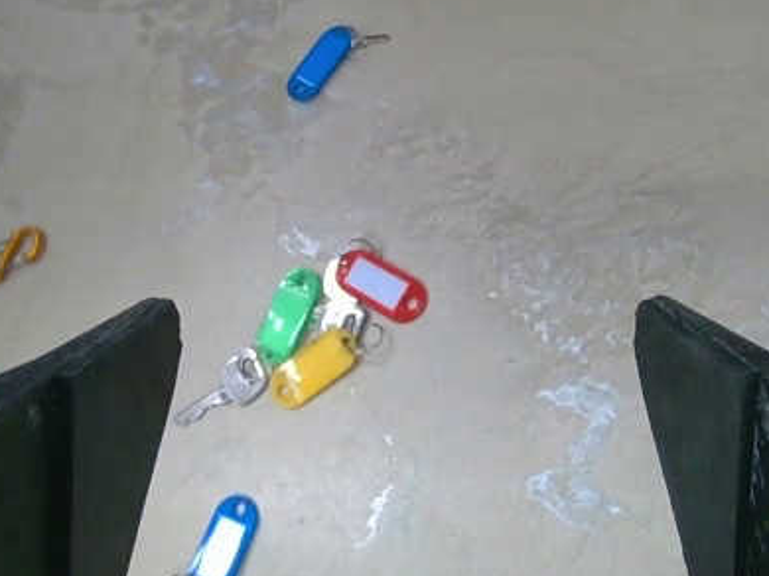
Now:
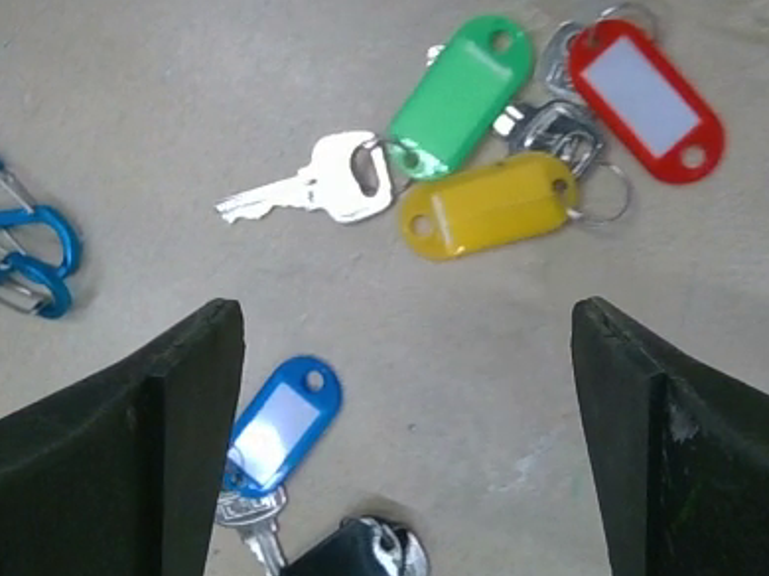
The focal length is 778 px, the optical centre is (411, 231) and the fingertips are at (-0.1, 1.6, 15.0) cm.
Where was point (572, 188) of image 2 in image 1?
[353, 340]
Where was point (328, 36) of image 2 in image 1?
[221, 309]
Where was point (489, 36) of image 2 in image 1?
[297, 279]
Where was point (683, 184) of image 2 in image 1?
[411, 320]
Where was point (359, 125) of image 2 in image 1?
[243, 349]
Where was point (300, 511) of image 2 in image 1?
out of view
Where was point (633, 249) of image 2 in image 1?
[397, 364]
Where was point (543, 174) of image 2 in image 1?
[336, 337]
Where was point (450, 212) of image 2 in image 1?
[296, 373]
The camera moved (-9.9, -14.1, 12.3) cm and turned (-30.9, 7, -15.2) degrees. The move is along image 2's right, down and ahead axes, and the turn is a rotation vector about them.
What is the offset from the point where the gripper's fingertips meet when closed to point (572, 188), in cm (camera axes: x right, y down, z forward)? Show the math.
Match in image 1: (353, 340)
Lens distortion: small
Without the rotation = (353, 340) rotated by (30.9, -7, 15.2) degrees = (277, -131)
Shift in y = -131 - 188 = -319 px
Pixels from centre = -131 - 231 = -362 px
Depth = (focal length · move down - pixels from centre · move ahead) / shift = (778 · (-14.1) - (-362) · 12.3) / (-319) = (-10969.8 - (-4452.6)) / (-319) = -6517.2 / (-319) = 20.4 cm
Right of the camera = (x - centre x) · depth / focal length = (572 - 411) · 20.4 / 778 = 4.2 cm
Down from the camera = (y - centre y) · depth / focal length = (188 - 231) · 20.4 / 778 = -1.1 cm
From the fingertips = (right, down, depth) - fingertips = (4.2, -1.1, 20.4) - (-0.1, 1.6, 15.0) = (4.3, -2.7, 5.4) cm
Between the fingers? no
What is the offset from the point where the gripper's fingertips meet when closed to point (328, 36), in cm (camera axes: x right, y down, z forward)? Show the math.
Match in image 1: (221, 309)
Lens distortion: small
Without the rotation = (221, 309) rotated by (30.9, -7, 15.2) degrees = (131, -216)
Shift in y = -216 - 36 = -252 px
Pixels from centre = -216 - 231 = -447 px
Depth = (focal length · move down - pixels from centre · move ahead) / shift = (778 · (-14.1) - (-447) · 12.3) / (-252) = (-10969.8 - (-5498.1)) / (-252) = -5471.7 / (-252) = 21.7 cm
Right of the camera = (x - centre x) · depth / focal length = (328 - 411) · 21.7 / 778 = -2.3 cm
Down from the camera = (y - centre y) · depth / focal length = (36 - 231) · 21.7 / 778 = -5.4 cm
From the fingertips = (right, down, depth) - fingertips = (-2.3, -5.4, 21.7) - (-0.1, 1.6, 15.0) = (-2.2, -7.0, 6.7) cm
Between the fingers? no
